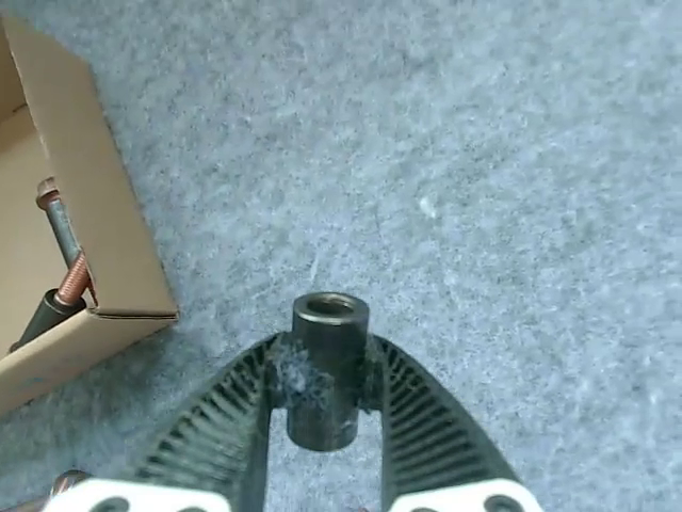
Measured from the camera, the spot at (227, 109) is 227 mm away.
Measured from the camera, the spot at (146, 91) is 241 mm away.
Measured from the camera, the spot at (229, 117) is 226 mm away.
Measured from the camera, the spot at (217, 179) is 223 mm away.
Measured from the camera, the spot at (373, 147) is 204 mm away.
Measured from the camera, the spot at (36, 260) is 245 mm away.
